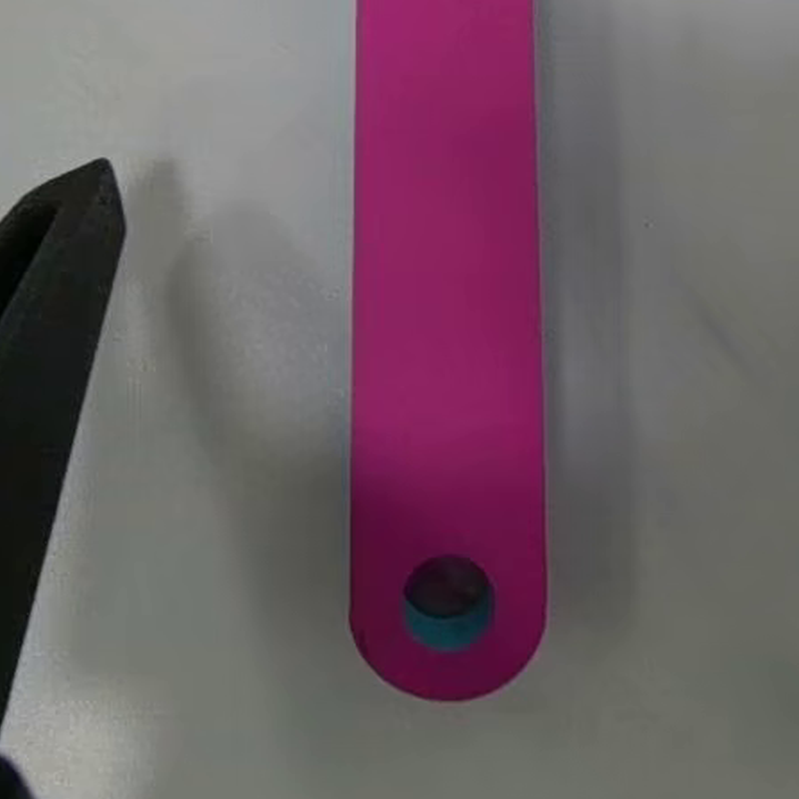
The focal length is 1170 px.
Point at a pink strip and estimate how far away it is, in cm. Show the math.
Pixel: (445, 29)
Edges: (356, 142), (537, 142)
Span in the image = 537 - 356 = 181 px
Real span ≈ 2.0 cm
Depth = focal length · real span / span in the image = 1170 · 2.0 / 181 = 12.9 cm
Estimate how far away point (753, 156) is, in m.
0.142
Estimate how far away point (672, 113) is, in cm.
14.3
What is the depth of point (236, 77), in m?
0.144
